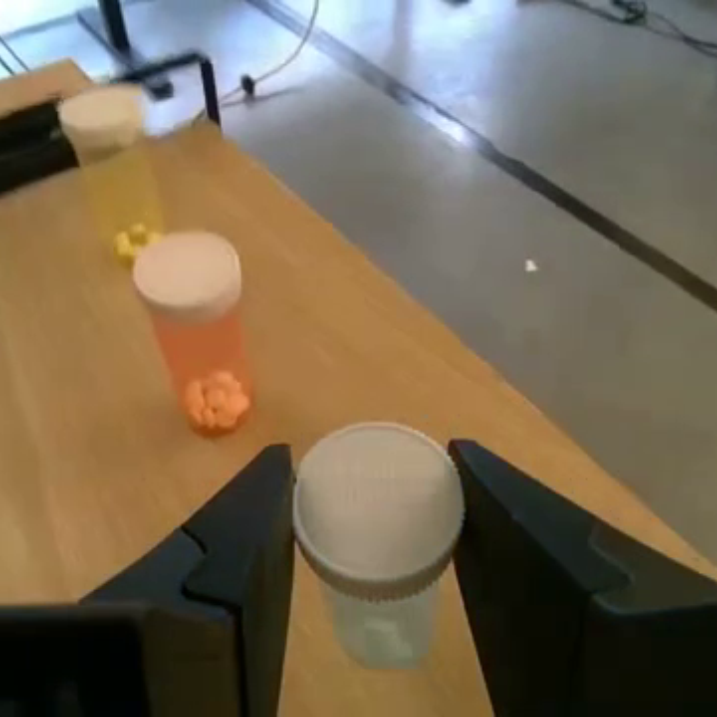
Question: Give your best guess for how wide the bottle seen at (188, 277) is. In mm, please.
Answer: 22

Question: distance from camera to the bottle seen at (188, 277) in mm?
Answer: 158

